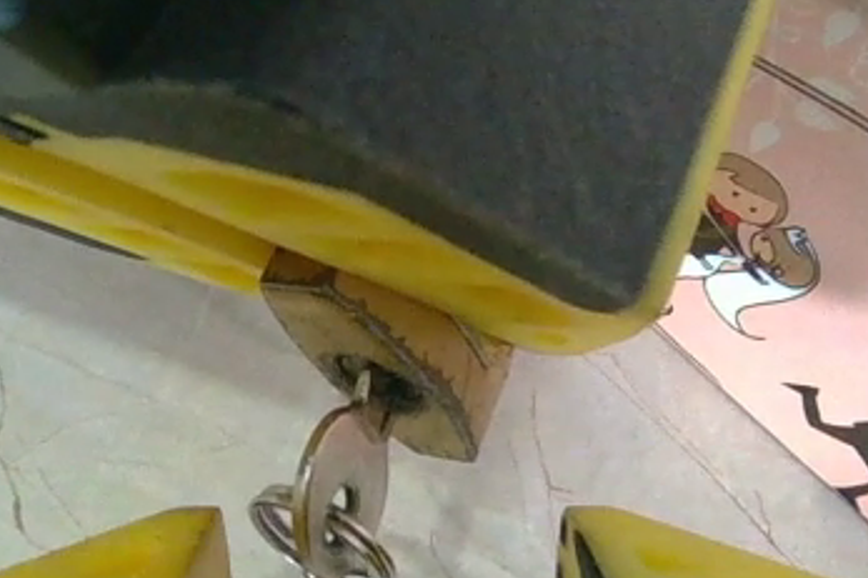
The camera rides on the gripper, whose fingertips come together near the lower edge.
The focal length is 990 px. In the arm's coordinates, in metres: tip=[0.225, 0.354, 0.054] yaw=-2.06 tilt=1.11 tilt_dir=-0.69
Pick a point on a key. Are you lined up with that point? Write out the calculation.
Key: at (348, 466)
Where the gripper would land if it went straight down: (374, 572)
Gap right in the picture ~ -0.004 m
Gap up in the picture ~ 0.008 m
Picture right, in the arm's axes = (cos(yaw), sin(yaw)) = (cos(-2.06), sin(-2.06)) = (-0.470, -0.883)
Picture up, in the arm's axes = (-sin(yaw), cos(yaw)) = (0.883, -0.470)
Move = gap right * picture right + gap up * picture up = -0.004 * (-0.470, -0.883) + 0.008 * (0.883, -0.470) = (0.009, 0.000) m
New position = tip + move = (0.225, 0.354) + (0.009, 0.000) = (0.234, 0.354) m
Distance to move = sqrt(0.009**2 + 0.000**2) = 0.009 m
Lined up (within 0.02 m)? 0.009 < 0.02, so yes
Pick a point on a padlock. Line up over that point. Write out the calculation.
Padlock: at (386, 356)
Where the gripper would land if it went straight down: (374, 572)
Gap right in the picture ~ -0.007 m
Gap up in the picture ~ 0.012 m
Picture right, in the arm's axes = (cos(yaw), sin(yaw)) = (cos(-2.06), sin(-2.06)) = (-0.470, -0.883)
Picture up, in the arm's axes = (-sin(yaw), cos(yaw)) = (0.883, -0.470)
Move = gap right * picture right + gap up * picture up = -0.007 * (-0.470, -0.883) + 0.012 * (0.883, -0.470) = (0.014, 0.001) m
New position = tip + move = (0.225, 0.354) + (0.014, 0.001) = (0.239, 0.355) m
Distance to move = sqrt(0.014**2 + 0.001**2) = 0.014 m
Lined up before moving (within 0.02 m)? 0.014 < 0.02, so yes
